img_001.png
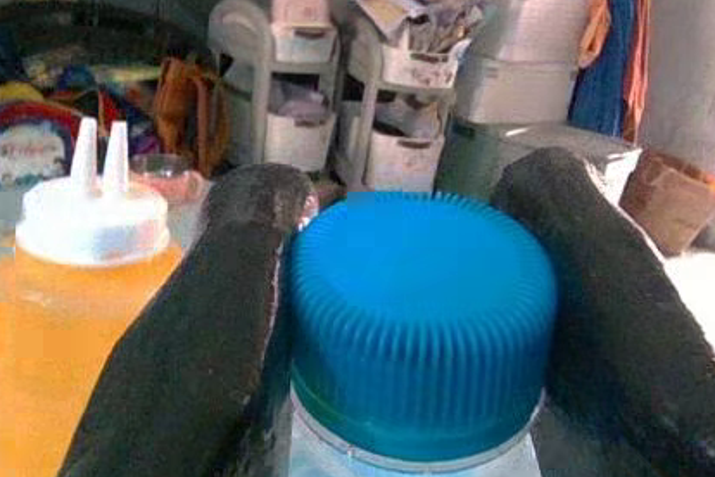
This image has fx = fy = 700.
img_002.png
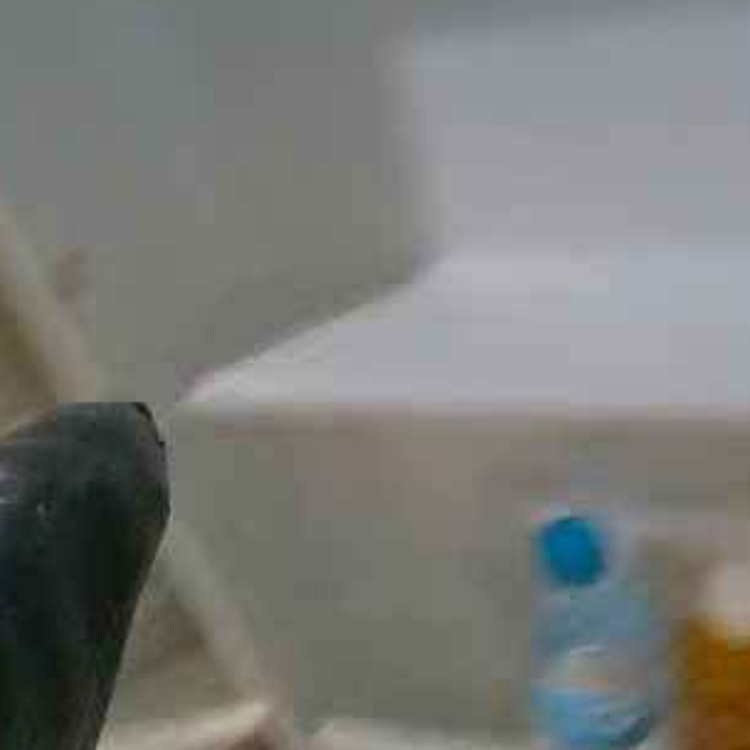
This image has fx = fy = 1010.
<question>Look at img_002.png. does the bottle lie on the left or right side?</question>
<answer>right</answer>
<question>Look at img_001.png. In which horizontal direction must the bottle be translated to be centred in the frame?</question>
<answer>right</answer>
